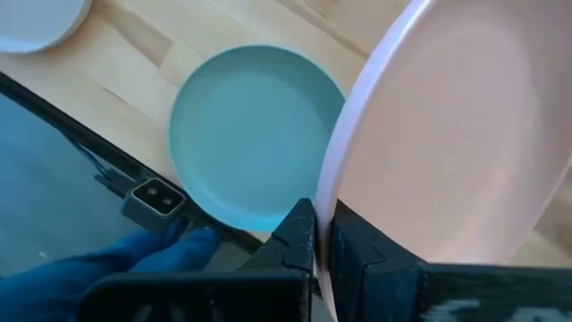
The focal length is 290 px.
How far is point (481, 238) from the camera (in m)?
0.176
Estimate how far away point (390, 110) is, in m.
0.115
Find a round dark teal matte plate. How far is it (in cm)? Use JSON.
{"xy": [259, 103], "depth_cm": 29.2}
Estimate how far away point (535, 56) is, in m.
0.146
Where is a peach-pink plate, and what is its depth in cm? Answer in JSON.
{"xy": [445, 165], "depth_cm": 14.9}
